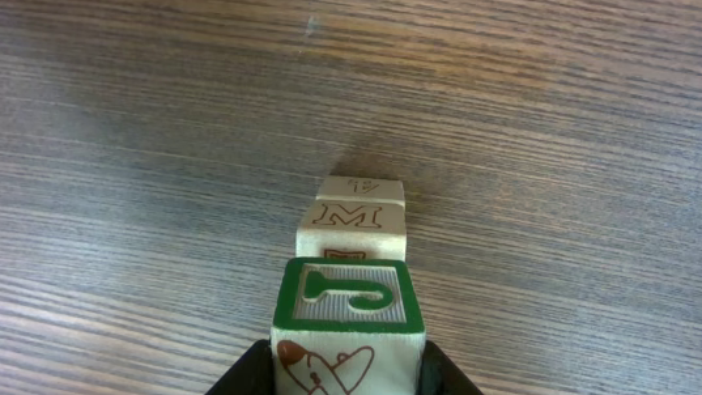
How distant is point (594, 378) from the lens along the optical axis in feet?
0.619

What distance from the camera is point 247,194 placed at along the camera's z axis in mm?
177

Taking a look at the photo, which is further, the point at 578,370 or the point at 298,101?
the point at 578,370

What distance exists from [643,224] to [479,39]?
0.098 meters

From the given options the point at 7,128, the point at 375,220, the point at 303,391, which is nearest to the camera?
the point at 303,391

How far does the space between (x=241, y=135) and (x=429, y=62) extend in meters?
0.078

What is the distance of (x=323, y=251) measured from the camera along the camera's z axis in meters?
0.115

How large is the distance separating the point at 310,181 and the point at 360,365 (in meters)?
0.100

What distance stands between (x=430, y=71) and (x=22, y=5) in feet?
0.523

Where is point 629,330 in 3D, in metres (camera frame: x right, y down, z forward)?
(0.119, 0.057, 0.180)

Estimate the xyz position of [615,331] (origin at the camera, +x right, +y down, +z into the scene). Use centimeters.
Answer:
(11.4, 5.8, 18.1)

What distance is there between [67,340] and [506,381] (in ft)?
0.703

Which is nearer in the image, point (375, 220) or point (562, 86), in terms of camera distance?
point (375, 220)

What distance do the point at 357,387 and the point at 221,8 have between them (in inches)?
5.51

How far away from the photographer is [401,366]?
0.273ft

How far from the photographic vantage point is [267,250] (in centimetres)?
18.4

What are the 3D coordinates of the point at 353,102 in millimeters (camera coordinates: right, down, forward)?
(1, -36, 163)

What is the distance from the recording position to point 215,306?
0.638 feet

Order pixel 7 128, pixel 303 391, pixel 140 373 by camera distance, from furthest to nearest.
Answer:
pixel 140 373 > pixel 7 128 > pixel 303 391

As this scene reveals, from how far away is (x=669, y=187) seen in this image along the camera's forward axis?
16.2 cm

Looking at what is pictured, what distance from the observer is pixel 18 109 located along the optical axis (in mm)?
175

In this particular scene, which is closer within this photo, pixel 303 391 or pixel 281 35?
pixel 303 391

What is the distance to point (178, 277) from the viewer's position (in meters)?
0.192
